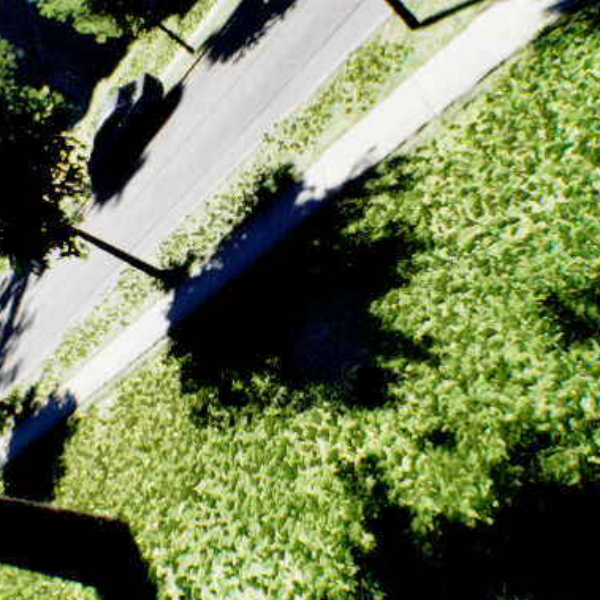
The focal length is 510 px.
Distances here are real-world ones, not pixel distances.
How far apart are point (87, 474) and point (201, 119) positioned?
977 cm

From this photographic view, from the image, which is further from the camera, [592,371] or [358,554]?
[358,554]

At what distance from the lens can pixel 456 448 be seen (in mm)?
4012

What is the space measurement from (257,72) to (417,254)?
8.81 meters

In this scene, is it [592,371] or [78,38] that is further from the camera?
[78,38]

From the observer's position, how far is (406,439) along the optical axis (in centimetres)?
443

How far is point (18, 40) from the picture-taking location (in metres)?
32.0

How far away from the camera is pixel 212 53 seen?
16293 millimetres

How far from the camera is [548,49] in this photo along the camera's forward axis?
563 cm

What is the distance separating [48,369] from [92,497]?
22.9ft

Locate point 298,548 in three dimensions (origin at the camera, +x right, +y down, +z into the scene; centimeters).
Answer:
(-5, 216, 465)

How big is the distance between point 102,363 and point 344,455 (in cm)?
802

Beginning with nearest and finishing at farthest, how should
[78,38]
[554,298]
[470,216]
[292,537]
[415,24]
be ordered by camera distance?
1. [554,298]
2. [292,537]
3. [470,216]
4. [415,24]
5. [78,38]

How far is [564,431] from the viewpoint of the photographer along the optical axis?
3496mm

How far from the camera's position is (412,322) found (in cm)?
512

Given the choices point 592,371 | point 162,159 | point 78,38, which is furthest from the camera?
point 78,38

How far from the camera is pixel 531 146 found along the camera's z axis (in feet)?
16.7

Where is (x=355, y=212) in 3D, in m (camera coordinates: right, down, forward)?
(0.69, -1.18, 6.83)

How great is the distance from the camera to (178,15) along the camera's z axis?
23.0m

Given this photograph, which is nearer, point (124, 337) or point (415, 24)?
point (415, 24)

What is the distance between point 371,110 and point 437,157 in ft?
6.63

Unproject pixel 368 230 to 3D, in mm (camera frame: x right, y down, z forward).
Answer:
(799, -887, 6403)

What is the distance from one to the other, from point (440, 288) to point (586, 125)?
1893 mm
